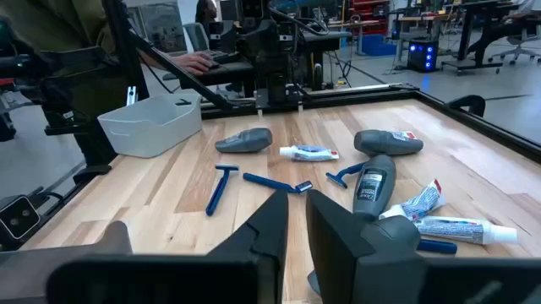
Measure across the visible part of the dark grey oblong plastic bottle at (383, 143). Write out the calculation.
Actual size ≈ 11.7 cm
Edges: (354, 143), (423, 143)
Apparent size = 423 - 354 = 69 px
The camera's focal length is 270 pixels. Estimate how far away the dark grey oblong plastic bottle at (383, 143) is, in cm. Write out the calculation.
Distance = focal length · actual size / apparent size = 270 · 11.7 / 69 = 45.8 cm
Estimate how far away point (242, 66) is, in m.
1.137
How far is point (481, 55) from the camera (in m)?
3.995
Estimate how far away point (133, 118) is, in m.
0.629
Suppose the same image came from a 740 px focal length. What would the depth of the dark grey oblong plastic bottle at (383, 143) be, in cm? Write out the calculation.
Distance = focal length · actual size / apparent size = 740 · 11.7 / 69 = 125.5 cm
